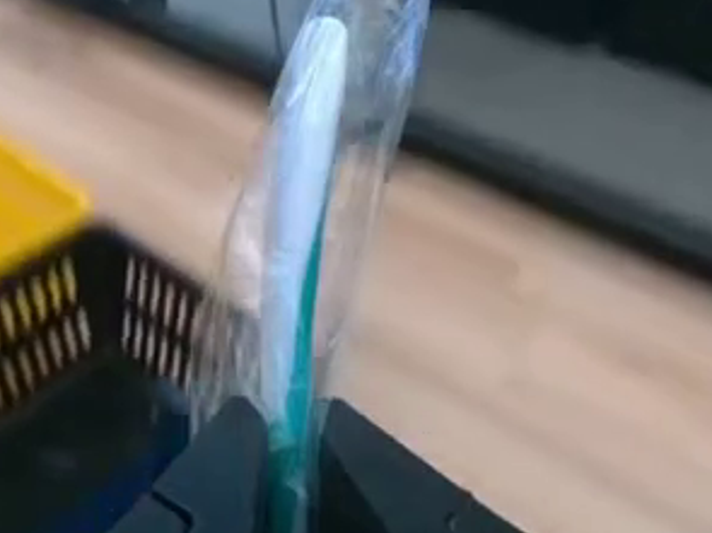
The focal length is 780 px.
Q: Find the real distance, not the image one, between the spot at 491,428 and the spot at 575,307.
A: about 82 mm
Q: Find the real distance, not the image one, between the spot at 377,485 and the spot at 493,529.
A: about 13 mm
Q: Find the real distance, not the image one, between the spot at 59,454 and the spot at 148,208.
A: about 142 mm
Q: Need depth of the spot at 377,485 from the camera.
A: about 78 mm
Q: distance from camera to the spot at 575,307?
A: about 357 mm
Q: For this image, determine the depth of the spot at 491,428.
A: about 303 mm
